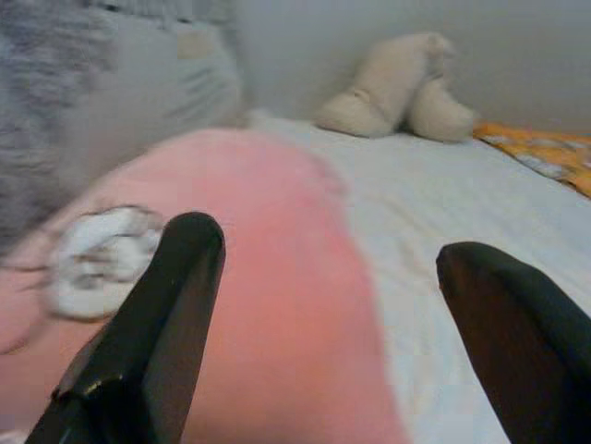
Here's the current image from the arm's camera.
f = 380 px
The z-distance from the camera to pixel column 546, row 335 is 6.4 cm.
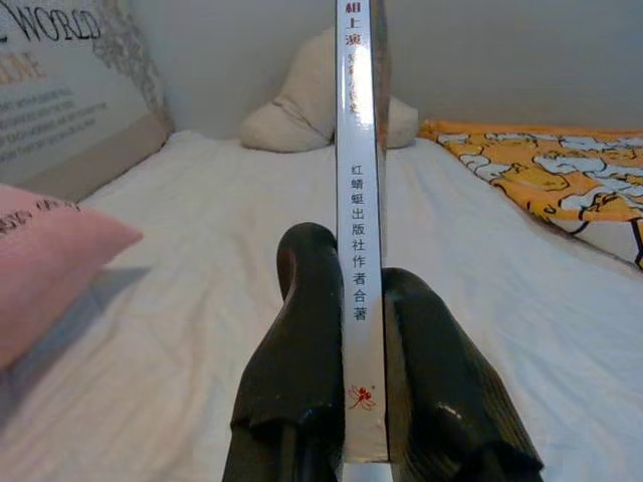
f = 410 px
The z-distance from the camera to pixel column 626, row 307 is 44.1 cm.
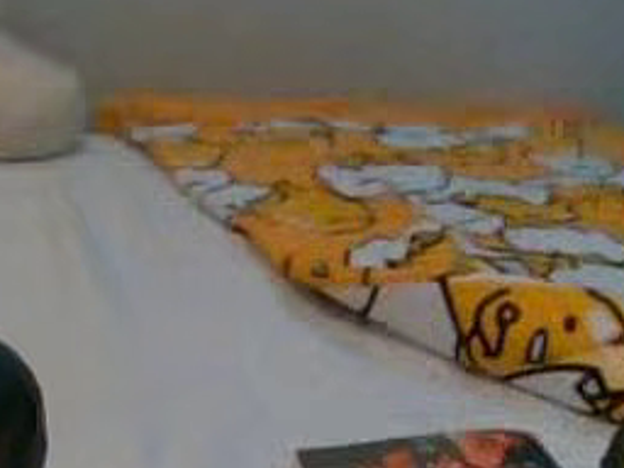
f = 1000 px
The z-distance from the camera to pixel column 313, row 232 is 90.6 cm.
